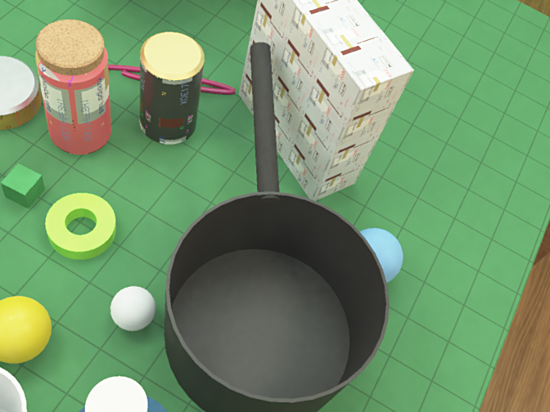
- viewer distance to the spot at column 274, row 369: 26.2 inches
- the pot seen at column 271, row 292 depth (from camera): 27.9 inches
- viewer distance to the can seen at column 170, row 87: 27.2 inches
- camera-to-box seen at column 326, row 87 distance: 25.8 inches
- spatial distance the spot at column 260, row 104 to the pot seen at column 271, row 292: 7.8 inches
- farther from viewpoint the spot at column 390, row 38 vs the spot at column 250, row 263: the spot at column 390, row 38
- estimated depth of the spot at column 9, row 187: 27.1 inches
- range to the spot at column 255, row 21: 28.8 inches
